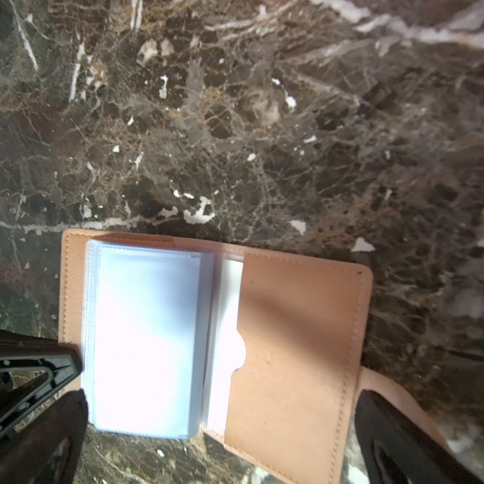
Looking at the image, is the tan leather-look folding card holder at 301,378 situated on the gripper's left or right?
Hmm, right.
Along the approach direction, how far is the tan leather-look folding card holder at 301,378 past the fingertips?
I'd say 26 mm.
